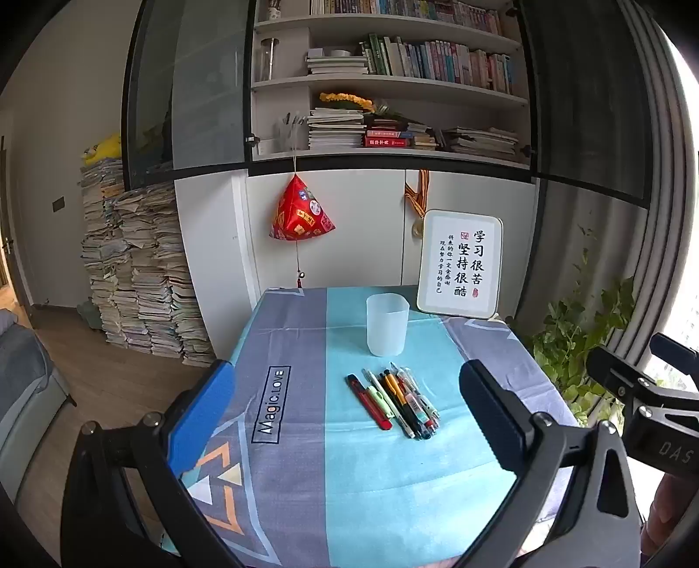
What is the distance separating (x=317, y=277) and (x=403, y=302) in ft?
1.704

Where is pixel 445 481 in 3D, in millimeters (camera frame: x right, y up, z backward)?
(114, -238, -247)

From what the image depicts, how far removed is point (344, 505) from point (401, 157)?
879 mm

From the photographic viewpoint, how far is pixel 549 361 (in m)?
0.583

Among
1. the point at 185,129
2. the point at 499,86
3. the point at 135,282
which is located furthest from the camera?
the point at 135,282

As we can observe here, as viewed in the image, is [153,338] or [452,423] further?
[153,338]

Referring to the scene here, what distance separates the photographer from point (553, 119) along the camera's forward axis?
2.032 ft

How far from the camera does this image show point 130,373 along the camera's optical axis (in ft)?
3.305

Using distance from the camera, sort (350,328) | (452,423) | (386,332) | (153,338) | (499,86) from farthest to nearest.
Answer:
(153,338), (499,86), (350,328), (386,332), (452,423)

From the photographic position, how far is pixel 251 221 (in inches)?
33.55

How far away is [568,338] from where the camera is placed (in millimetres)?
548

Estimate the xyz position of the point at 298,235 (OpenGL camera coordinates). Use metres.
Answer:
(-0.152, 0.143, -0.754)

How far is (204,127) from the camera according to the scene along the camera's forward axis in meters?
0.662

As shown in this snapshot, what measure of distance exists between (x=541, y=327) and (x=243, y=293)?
1.174m

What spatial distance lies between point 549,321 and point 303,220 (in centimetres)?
76.8

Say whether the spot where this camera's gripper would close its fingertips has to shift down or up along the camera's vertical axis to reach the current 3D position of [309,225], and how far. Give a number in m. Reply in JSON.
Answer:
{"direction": "up", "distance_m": 0.206}

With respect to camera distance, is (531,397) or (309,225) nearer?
(531,397)

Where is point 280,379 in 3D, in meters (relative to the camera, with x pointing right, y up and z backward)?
(-0.119, -0.159, -0.420)

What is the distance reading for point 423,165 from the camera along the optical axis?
792 millimetres

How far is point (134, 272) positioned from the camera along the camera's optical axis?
96.8 cm

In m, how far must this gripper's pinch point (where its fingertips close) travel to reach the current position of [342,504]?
0.235

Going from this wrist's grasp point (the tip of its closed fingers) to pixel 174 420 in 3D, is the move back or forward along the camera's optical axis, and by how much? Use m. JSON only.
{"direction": "back", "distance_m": 0.067}

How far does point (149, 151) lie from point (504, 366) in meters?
1.430

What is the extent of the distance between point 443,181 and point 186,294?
43.87 inches

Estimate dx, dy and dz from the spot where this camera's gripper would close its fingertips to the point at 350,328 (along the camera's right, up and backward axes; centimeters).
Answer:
(-0.2, -5.5, -42.8)

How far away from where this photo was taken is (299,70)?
2.268 feet

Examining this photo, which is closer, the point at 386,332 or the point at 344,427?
the point at 344,427
